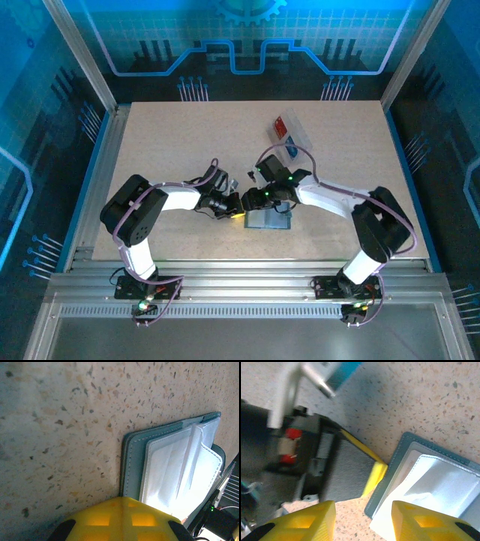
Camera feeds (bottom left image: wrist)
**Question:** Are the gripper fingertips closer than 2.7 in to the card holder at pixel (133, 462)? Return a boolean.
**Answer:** True

